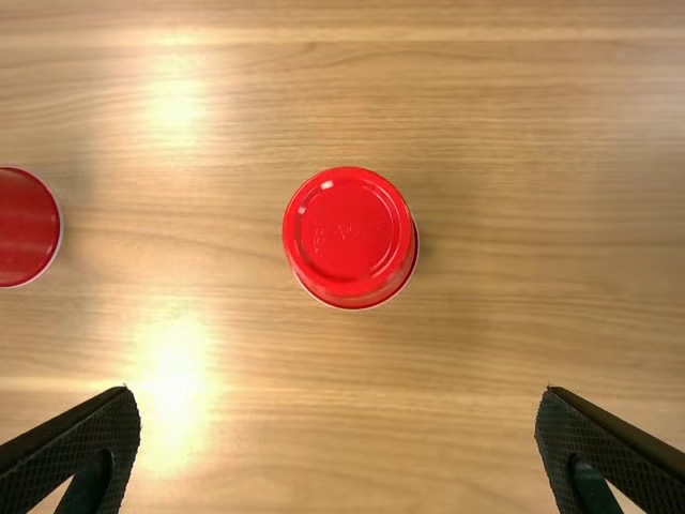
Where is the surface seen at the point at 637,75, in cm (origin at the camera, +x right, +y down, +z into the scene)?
(22.2, -13.5, 30.2)

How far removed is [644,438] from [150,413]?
13.00 inches

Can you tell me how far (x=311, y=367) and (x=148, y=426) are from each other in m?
0.136

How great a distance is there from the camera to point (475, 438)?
30.2 centimetres

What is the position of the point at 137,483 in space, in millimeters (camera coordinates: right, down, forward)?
(-153, 174, 317)

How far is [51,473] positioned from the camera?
0.226ft

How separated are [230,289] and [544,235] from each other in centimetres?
23.7

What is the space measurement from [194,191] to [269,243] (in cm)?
7.2

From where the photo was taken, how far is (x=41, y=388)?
32.5cm

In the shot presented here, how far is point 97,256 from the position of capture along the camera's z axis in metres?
0.325

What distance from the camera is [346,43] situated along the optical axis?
0.317 m

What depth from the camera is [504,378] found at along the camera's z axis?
30.2cm

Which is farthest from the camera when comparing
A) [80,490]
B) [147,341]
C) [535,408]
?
[147,341]

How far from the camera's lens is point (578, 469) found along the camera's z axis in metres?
0.080

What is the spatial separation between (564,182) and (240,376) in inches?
11.07

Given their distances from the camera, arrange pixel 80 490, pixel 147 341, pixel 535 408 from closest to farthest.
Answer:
pixel 80 490 → pixel 535 408 → pixel 147 341

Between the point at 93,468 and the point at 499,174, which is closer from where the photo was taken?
the point at 93,468

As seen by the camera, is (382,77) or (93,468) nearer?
(93,468)

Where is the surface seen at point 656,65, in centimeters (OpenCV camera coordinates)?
(23.5, -14.1, 30.1)

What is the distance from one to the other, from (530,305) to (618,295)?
0.208ft

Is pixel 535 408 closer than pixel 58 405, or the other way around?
pixel 535 408

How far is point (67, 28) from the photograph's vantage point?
0.332 meters

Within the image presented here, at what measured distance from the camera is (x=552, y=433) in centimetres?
8.7
